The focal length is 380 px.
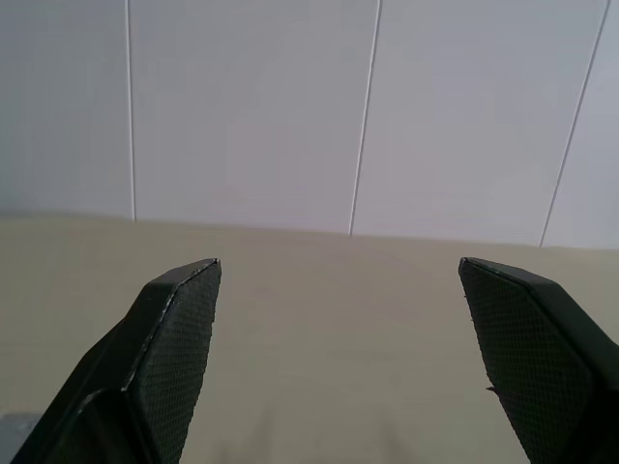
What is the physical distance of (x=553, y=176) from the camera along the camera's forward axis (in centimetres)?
69.2

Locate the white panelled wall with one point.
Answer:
(289,107)

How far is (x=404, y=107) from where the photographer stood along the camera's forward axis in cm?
63.6

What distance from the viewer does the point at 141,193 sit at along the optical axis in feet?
2.161

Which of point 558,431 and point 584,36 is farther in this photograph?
point 584,36

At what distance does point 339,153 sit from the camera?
652 mm

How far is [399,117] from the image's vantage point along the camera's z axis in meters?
0.640

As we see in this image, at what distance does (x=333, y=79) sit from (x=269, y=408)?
0.520 m

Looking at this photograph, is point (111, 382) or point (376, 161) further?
point (376, 161)

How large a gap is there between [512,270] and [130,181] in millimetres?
674

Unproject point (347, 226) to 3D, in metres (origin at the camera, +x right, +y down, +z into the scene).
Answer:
(0.076, -0.013, 0.693)

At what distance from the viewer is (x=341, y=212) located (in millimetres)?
684

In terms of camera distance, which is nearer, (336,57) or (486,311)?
(486,311)

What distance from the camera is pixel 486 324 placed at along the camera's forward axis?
0.293 feet

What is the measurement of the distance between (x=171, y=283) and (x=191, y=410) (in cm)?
2.9

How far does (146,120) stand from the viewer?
2.036 feet

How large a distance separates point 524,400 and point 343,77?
61.5cm

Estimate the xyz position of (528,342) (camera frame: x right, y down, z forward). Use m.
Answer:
(0.043, 0.021, 0.072)
